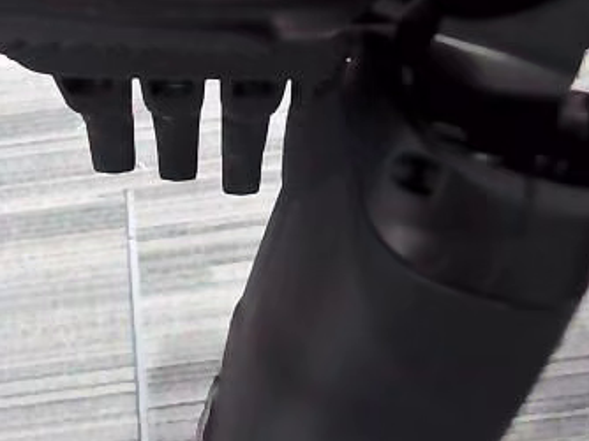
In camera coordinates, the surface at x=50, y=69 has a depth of 0.07 metres.
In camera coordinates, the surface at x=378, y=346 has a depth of 0.08 metres.
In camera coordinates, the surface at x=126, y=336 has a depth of 0.59 metres.
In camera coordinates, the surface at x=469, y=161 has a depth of 0.07 metres.
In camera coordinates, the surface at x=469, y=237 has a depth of 0.07 metres.
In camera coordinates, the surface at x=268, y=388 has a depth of 0.11 metres.
